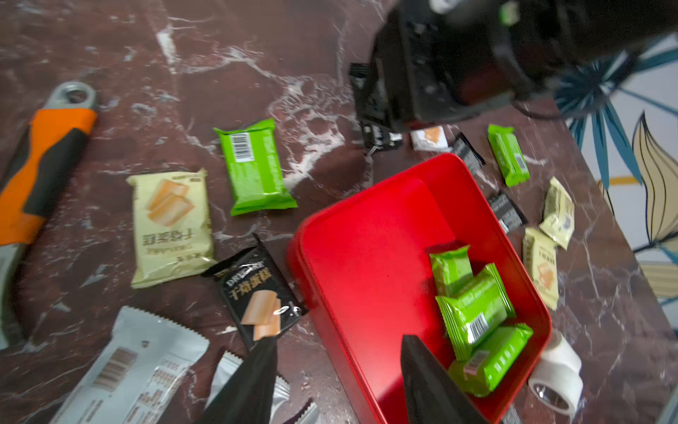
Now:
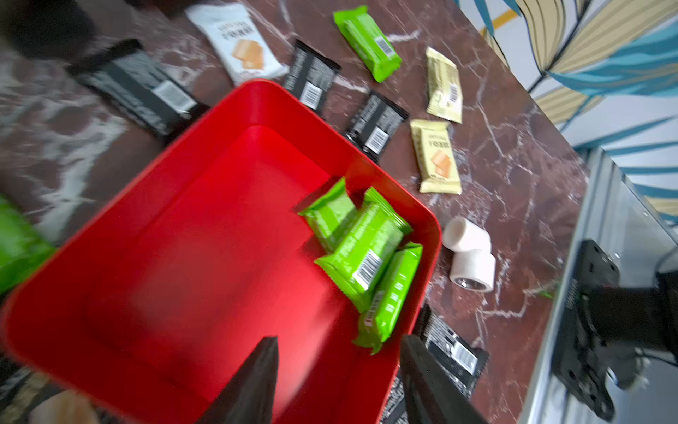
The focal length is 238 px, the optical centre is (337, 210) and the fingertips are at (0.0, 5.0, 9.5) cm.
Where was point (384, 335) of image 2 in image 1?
[490, 386]
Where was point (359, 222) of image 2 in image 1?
[479, 285]
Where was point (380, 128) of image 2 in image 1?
[504, 221]
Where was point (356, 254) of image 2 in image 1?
[472, 310]
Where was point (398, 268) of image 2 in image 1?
[508, 339]
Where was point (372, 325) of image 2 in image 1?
[476, 374]
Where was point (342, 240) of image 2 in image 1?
[463, 292]
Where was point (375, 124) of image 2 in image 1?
[501, 217]
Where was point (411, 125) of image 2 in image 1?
[526, 231]
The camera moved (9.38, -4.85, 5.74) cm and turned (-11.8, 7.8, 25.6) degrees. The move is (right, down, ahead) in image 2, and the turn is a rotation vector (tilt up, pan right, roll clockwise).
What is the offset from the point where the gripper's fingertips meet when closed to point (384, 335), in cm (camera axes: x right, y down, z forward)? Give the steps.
In image 1: (490, 386)
Lens distortion: small
With the camera's turn undone = (490, 386) rotated by (11.8, -7.8, -25.6) degrees = (478, 250)
Shift in x = 478 - 384 = 94 px
Pixels from centre = 478 - 337 = 141 px
Depth = (focal length * move right - pixels from centre * move ahead) / shift = (238 * 9.38 - 141 * 5.74) / 94 = (2232.44 - 809.34) / 94 = 1423.1 / 94 = 15.1 cm
Right of the camera ~ 3.0 cm
Down from the camera ~ 7.4 cm
From the fingertips = (right, down, depth) - fingertips = (3.0, 7.4, 15.1) - (0.0, 5.0, 9.5) = (3.0, 2.4, 5.6) cm
Between the fingers? no
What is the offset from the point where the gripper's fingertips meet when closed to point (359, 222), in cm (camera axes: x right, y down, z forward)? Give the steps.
In image 1: (479, 285)
Lens distortion: small
With the camera's turn undone = (479, 285) rotated by (11.8, -7.8, -25.6) degrees = (443, 177)
Shift in x = 443 - 359 = 84 px
Pixels from centre = 443 - 337 = 106 px
Depth = (focal length * move right - pixels from centre * move ahead) / shift = (238 * 9.38 - 106 * 5.74) / 84 = (2232.44 - 608.44) / 84 = 1624 / 84 = 19.3 cm
Right of the camera = (x - centre x) * depth / focal length = (359 - 337) * 19.3 / 238 = 1.8 cm
Down from the camera = (y - centre y) * depth / focal length = (222 - 210) * 19.3 / 238 = 1.0 cm
From the fingertips = (right, down, depth) - fingertips = (1.8, 1.0, 19.3) - (0.0, 5.0, 9.5) = (1.8, -4.0, 9.8) cm
Between the fingers? no
